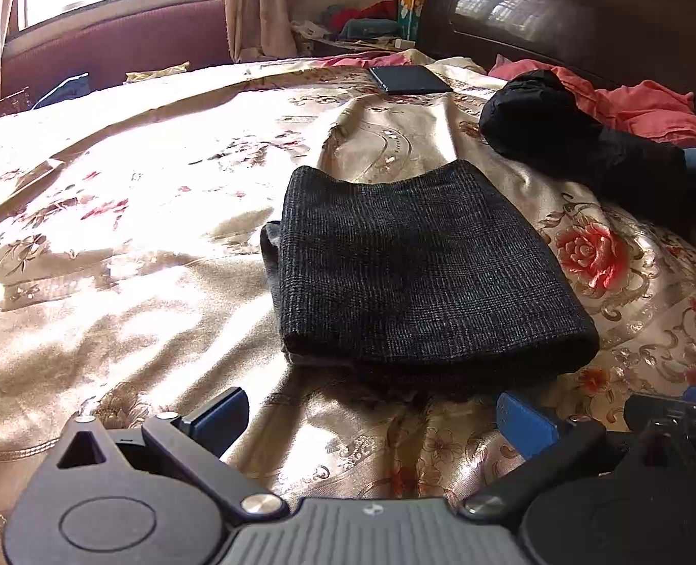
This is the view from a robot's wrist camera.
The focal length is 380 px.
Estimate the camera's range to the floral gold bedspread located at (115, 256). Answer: It's 29.3 cm away.
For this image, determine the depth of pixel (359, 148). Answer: About 44.4 cm from the camera.
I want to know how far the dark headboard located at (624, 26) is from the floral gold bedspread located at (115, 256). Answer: My estimate is 109.0 cm.
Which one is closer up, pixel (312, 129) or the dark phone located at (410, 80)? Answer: The closer one is pixel (312, 129).
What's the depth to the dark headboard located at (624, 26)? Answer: 56.9 cm, roughly.
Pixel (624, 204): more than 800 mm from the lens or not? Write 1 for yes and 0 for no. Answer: 0
